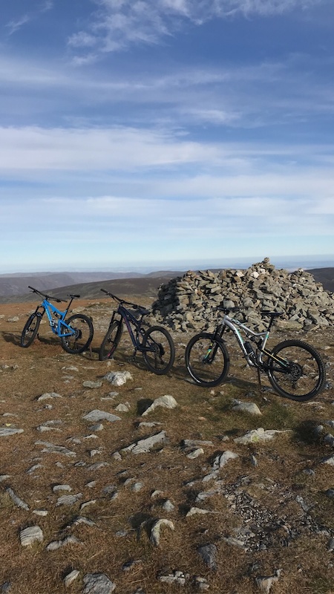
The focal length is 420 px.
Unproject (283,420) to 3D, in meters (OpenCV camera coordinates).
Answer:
(2.10, 2.22, 7.48)

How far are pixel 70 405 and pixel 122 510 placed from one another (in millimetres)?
3870

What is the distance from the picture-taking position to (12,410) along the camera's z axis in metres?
8.02

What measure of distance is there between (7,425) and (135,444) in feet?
7.83

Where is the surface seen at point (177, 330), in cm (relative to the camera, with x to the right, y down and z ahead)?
(48, 146, 1845)

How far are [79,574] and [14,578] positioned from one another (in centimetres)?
57

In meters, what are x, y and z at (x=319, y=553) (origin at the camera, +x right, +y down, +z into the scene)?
(1.46, 2.46, 4.00)

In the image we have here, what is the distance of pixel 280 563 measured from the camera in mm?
3861

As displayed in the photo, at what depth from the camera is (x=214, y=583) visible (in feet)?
11.9

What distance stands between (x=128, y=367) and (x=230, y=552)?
7.34 meters

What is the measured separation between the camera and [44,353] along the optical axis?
12.6 m

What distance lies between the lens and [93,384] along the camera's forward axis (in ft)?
31.5

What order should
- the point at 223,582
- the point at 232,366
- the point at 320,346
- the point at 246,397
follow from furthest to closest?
1. the point at 320,346
2. the point at 232,366
3. the point at 246,397
4. the point at 223,582

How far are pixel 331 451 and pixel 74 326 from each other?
9203 millimetres

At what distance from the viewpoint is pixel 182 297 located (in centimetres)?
2072

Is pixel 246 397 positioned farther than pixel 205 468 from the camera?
Yes

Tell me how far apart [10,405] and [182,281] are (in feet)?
46.9

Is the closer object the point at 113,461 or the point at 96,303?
the point at 113,461

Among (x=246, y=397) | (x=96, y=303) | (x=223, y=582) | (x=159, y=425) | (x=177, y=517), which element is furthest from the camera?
(x=96, y=303)

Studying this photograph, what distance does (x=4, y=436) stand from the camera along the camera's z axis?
680cm

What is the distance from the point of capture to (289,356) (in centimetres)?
1030

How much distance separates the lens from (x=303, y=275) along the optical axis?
23297 millimetres

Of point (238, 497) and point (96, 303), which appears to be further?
point (96, 303)
